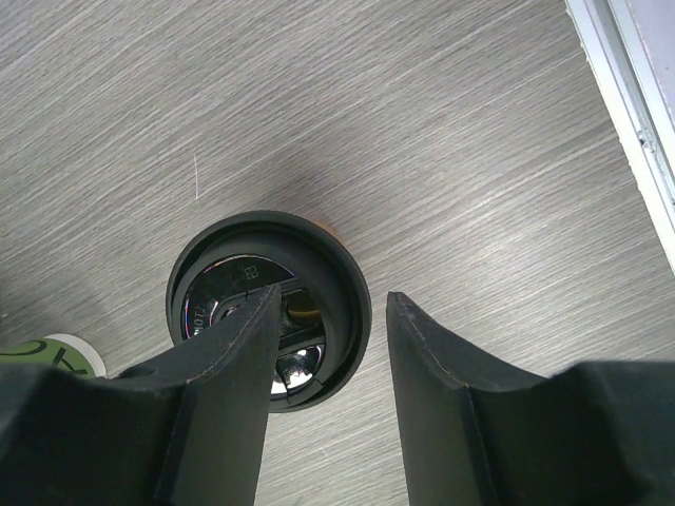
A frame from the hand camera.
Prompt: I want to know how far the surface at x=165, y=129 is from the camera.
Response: approx. 257 mm

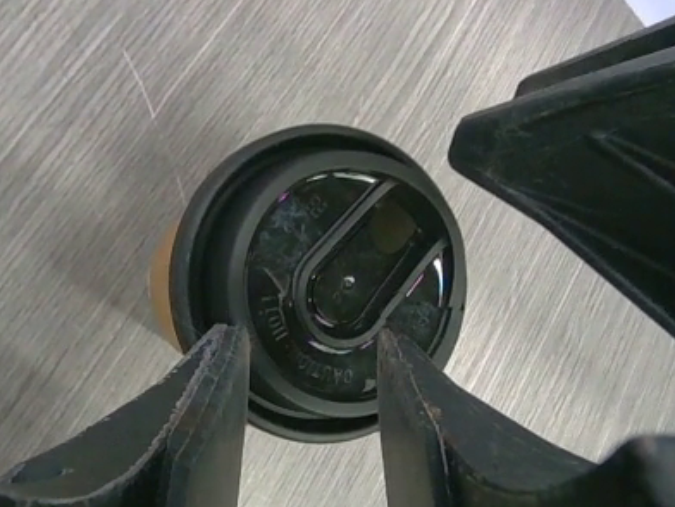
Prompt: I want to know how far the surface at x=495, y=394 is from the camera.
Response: approx. 340 mm

